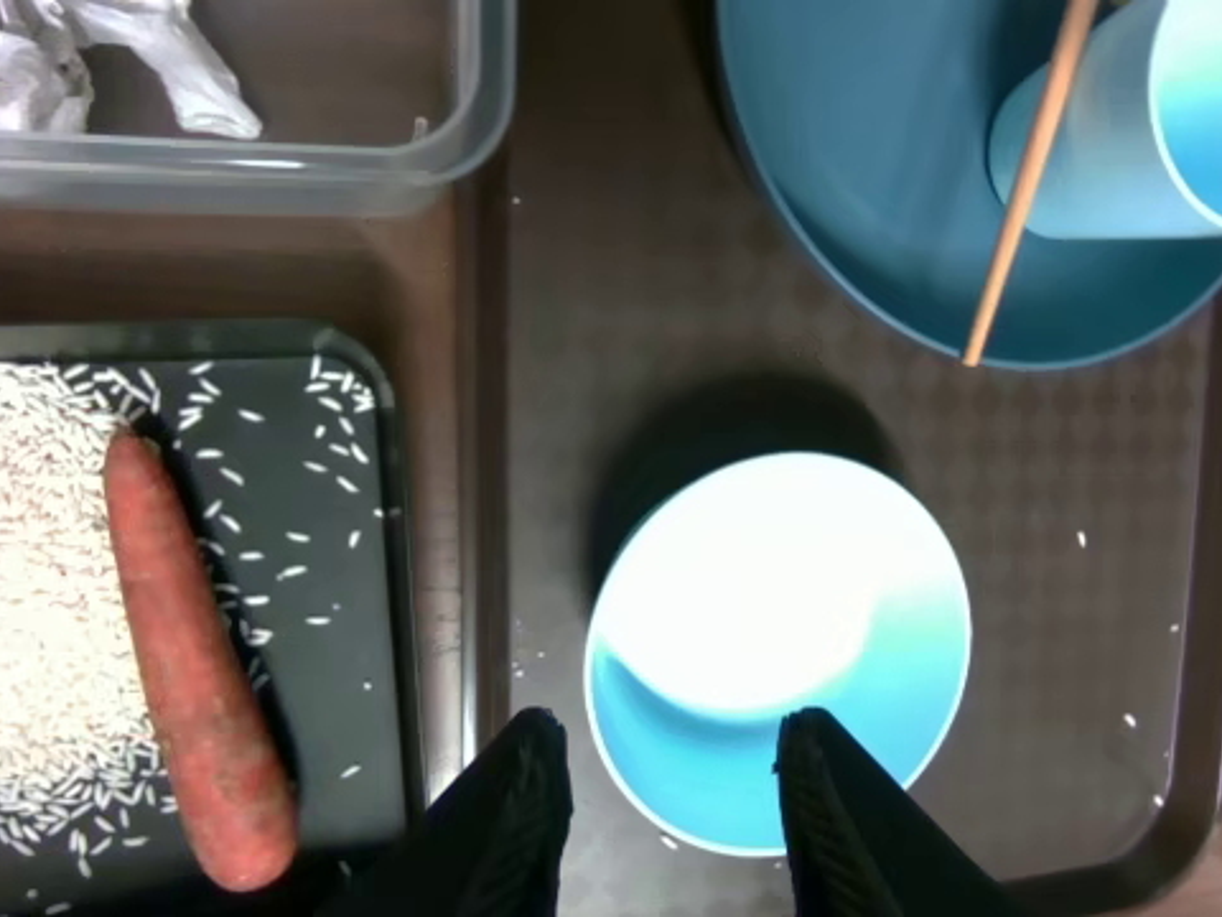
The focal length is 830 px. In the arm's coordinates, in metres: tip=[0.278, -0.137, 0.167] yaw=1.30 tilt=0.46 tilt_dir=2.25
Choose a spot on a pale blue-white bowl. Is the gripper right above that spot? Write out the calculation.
Pale blue-white bowl: at (780, 599)
Where the gripper would land: (514, 520)
Offset right in the picture ≈ 0.089 m
Offset up in the picture ≈ -0.029 m
Picture right, in the arm's axes = (cos(yaw), sin(yaw)) = (cos(1.30), sin(1.30)) = (0.267, 0.964)
Picture up, in the arm's axes = (-sin(yaw), cos(yaw)) = (-0.964, 0.267)
Move = offset right × picture right + offset up × picture up = 0.089 × (0.267, 0.964) + (-0.029) × (-0.964, 0.267) = (0.052, 0.078) m
New position = tip + move = (0.278, -0.137) + (0.052, 0.078) = (0.330, -0.059) m
Distance to move = √(0.052² + 0.078²) = 0.094 m
Lined up (within 0.02 m)? 0.094 ≥ 0.02, so no
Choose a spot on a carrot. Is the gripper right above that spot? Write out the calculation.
Carrot: at (232, 790)
Where the gripper would land: (514, 520)
Offset right in the picture ≈ -0.079 m
Offset up in the picture ≈ -0.068 m
Picture right, in the arm's axes = (cos(yaw), sin(yaw)) = (cos(1.30), sin(1.30)) = (0.267, 0.964)
Picture up, in the arm's axes = (-sin(yaw), cos(yaw)) = (-0.964, 0.267)
Move = offset right × picture right + offset up × picture up = -0.079 × (0.267, 0.964) + (-0.068) × (-0.964, 0.267) = (0.044, -0.094) m
New position = tip + move = (0.278, -0.137) + (0.044, -0.094) = (0.322, -0.231) m
Distance to move = √(0.044² + (-0.094)²) = 0.104 m
Lined up (within 0.02 m)? 0.104 ≥ 0.02, so no
